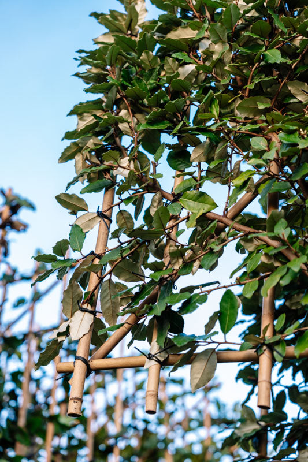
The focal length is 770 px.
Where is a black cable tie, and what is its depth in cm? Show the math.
Position in the image: (84, 362)
Endpoints: (55, 379), (88, 363)
Span in the image = √((88 − 55)² + (379 − 363)²) = 37 px
Actual span ≈ 5.8 cm
Distance = focal length × actual span / span in the image = 770 × 5.8 / 37 = 120.7 cm
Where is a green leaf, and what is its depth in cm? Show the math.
Position in the image: (110, 301)
Endpoints: (107, 279), (111, 325)
Span in the image = √((111 − 107)² + (325 − 279)²) = 46 px
Actual span ≈ 7.6 cm
Distance = focal length × actual span / span in the image = 770 × 7.6 / 46 = 127.2 cm
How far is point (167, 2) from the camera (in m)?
1.408
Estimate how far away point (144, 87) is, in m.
1.347
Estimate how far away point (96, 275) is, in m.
1.267
